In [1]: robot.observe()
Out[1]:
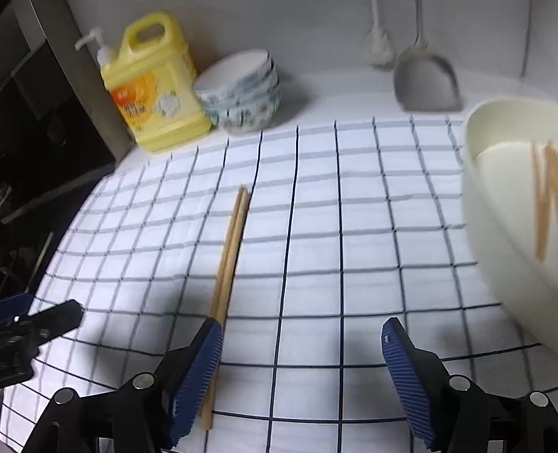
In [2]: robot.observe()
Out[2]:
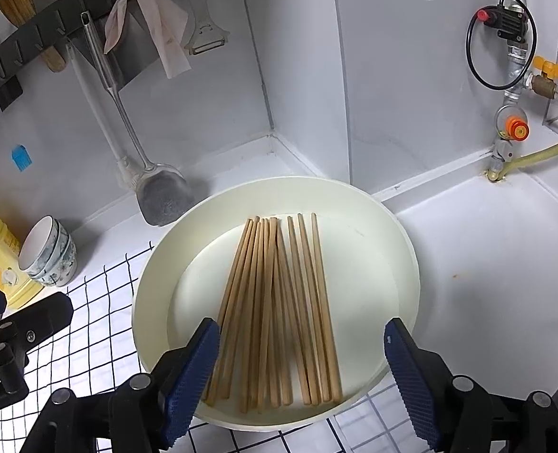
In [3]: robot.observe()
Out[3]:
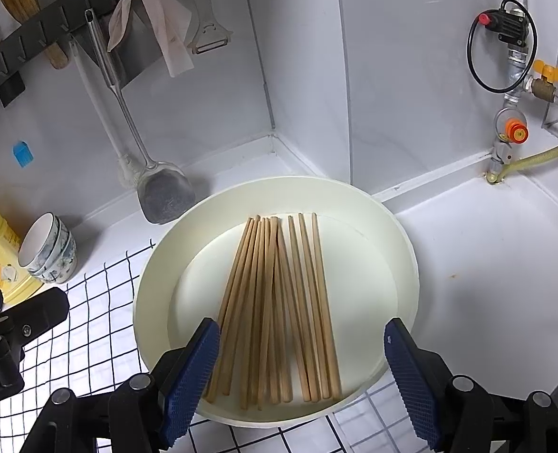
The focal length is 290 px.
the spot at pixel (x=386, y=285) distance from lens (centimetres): 29.4
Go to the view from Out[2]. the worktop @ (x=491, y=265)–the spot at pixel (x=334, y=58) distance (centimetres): 30.9
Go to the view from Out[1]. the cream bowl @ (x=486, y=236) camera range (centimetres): 16.1
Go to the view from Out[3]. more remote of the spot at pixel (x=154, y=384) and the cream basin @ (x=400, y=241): cream basin @ (x=400, y=241)
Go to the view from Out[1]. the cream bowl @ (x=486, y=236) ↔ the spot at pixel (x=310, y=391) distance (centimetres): 16.0
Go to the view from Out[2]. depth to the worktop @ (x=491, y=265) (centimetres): 30.1
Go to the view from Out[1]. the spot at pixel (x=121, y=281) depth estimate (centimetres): 28.5
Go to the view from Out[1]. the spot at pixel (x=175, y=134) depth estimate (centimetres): 43.3
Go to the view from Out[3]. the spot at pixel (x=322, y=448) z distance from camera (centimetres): 20.9
